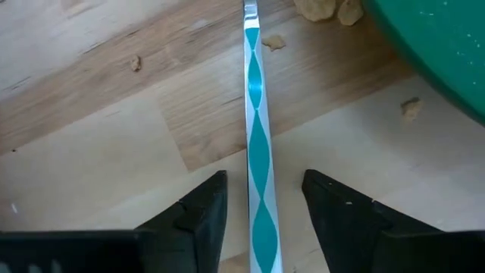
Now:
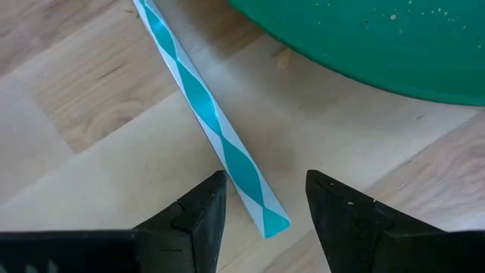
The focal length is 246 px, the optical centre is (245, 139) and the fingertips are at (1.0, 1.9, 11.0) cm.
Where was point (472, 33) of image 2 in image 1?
out of view
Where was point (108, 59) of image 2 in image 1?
[234, 88]
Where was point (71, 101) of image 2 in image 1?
[196, 120]
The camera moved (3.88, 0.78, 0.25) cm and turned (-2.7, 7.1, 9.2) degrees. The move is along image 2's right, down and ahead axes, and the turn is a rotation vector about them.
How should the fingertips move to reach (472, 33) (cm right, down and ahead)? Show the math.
In image 1: out of view, so can't triangulate
Depth ≈ 10.0 cm
Right of the camera = (x - centre x) × depth / focal length = (472 - 245) × 10.0 / 246 = 9.2 cm
Down from the camera = (y - centre y) × depth / focal length = (33 - 139) × 10.0 / 246 = -4.3 cm
From the fingertips = (right, down, depth) - fingertips = (9.2, -4.3, 10.0) - (1.0, 1.9, 11.0) = (8.2, -6.2, -1.0) cm
Between the fingers? no
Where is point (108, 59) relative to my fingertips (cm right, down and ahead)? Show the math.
In image 1: (234, 88)
Lens distortion: small
Without the rotation = (234, 88) rotated by (2.7, -7.1, -9.2) degrees = (194, 80)
Shift in x = 194 - 108 = 86 px
Pixels from centre = 194 - 245 = -51 px
Depth = (focal length × move right - pixels from centre × move ahead) / shift = (246 × 3.88 - (-51) × 0.25) / 86 = (954.48 - (-12.75)) / 86 = 967.23 / 86 = 11.2 cm
Right of the camera = (x - centre x) × depth / focal length = (108 - 245) × 11.2 / 246 = -6.2 cm
Down from the camera = (y - centre y) × depth / focal length = (59 - 139) × 11.2 / 246 = -3.6 cm
From the fingertips = (right, down, depth) - fingertips = (-6.2, -3.6, 11.2) - (1.0, 1.9, 11.0) = (-7.2, -5.5, 0.2) cm
Between the fingers? no
